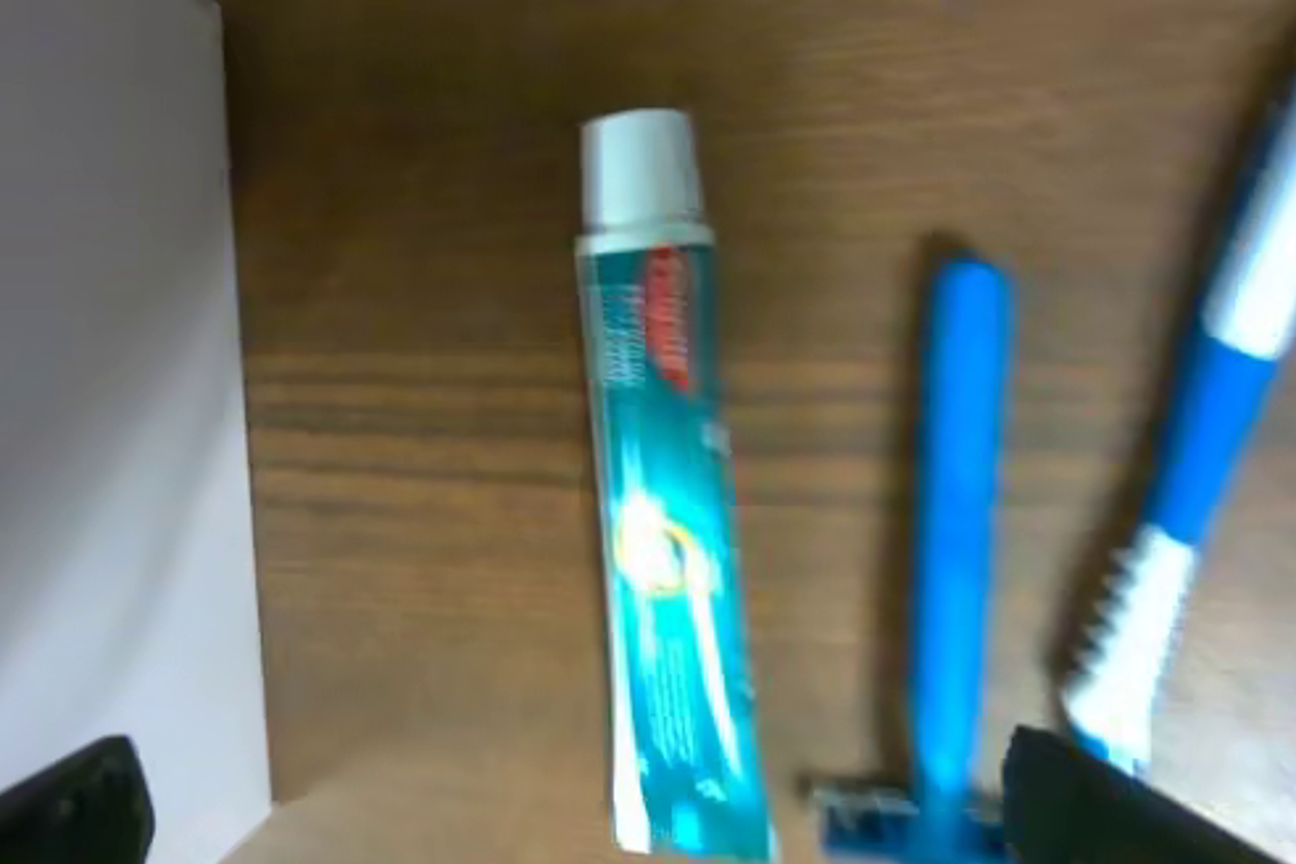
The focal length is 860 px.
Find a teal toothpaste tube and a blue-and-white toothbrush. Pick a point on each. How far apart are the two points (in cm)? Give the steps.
Teal toothpaste tube: at (665, 557), depth ≈ 16.0 cm
Blue-and-white toothbrush: at (1234, 396), depth ≈ 13.6 cm
Offset in the image plane ≈ 9.3 cm
Depth offset = 16.0 − 13.6 = 2.4 cm
Straight-line distance = √(offset in the image plane² + depth offset²) = √(9.3² + 2.4²) = 9.6 cm
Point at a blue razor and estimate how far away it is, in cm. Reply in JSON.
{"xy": [954, 557], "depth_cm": 15.1}
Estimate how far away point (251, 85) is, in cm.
18.6
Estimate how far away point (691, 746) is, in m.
0.170
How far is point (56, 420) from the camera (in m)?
0.147
